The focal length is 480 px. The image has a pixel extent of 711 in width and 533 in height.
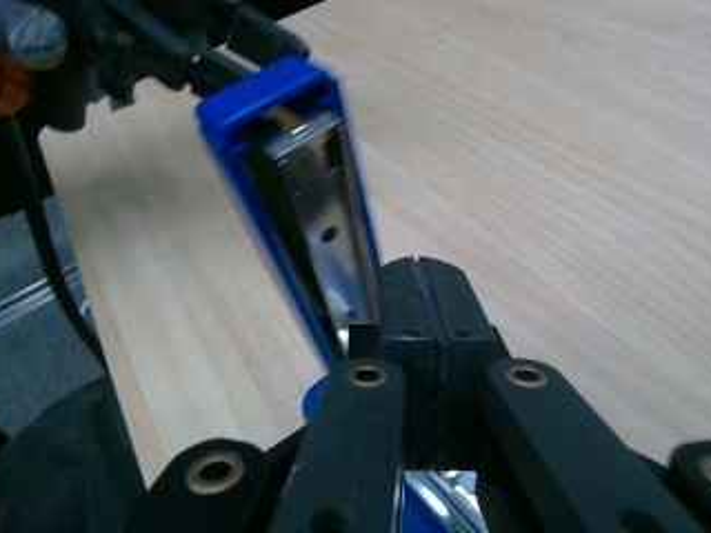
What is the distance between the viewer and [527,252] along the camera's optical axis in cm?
22.1

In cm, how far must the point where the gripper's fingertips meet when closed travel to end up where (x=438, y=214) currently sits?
14.5

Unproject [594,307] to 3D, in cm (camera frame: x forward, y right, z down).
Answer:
(19.4, 9.8, 1.7)

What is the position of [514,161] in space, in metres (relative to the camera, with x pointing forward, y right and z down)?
(0.265, 0.089, -0.059)

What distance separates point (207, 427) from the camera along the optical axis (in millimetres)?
195

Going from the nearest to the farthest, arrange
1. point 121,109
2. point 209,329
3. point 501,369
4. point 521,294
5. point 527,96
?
point 501,369 → point 521,294 → point 209,329 → point 527,96 → point 121,109

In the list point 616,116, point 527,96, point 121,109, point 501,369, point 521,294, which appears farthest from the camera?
point 121,109

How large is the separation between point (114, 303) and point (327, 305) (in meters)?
0.170

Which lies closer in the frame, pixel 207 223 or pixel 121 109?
pixel 207 223

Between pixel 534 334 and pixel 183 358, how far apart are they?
0.153 m

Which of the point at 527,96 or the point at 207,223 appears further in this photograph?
the point at 527,96

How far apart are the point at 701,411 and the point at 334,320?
0.130 m

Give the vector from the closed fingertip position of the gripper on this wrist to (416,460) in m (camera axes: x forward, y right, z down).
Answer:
(-0.032, -0.003, 0.026)

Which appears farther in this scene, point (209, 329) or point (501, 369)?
point (209, 329)

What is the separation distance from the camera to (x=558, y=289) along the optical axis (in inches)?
8.01

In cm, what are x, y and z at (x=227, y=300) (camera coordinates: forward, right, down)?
(23.9, -6.2, 1.7)

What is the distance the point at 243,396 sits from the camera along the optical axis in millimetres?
201

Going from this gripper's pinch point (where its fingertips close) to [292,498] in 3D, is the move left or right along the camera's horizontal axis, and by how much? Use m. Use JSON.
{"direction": "left", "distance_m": 0.020}

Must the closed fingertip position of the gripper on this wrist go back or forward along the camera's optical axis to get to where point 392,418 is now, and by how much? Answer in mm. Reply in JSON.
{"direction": "back", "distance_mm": 51}

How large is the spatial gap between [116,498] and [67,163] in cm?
24.4

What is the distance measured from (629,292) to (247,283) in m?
0.175

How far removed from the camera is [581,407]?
0.061 metres

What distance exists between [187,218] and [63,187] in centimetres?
11.8

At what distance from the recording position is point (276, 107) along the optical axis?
117mm

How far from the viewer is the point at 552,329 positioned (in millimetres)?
192

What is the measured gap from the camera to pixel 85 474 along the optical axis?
0.847ft

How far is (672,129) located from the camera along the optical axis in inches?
10.09
